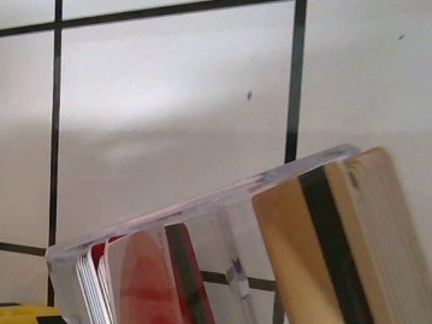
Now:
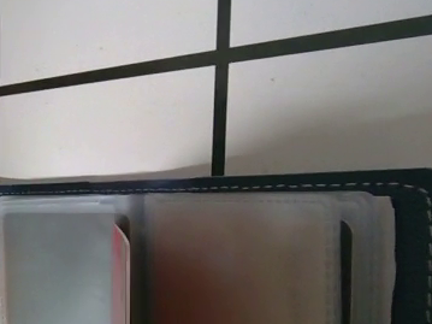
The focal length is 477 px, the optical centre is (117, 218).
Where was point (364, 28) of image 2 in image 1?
out of view
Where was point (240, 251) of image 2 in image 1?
out of view
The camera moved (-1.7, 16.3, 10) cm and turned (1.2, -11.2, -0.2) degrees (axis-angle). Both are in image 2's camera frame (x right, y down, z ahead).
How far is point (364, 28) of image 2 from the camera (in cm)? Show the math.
In image 1: out of view, so can't triangulate
Depth ≈ 10.3 cm
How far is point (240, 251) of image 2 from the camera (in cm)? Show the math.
In image 1: out of view, so can't triangulate
Depth ≈ 11.2 cm
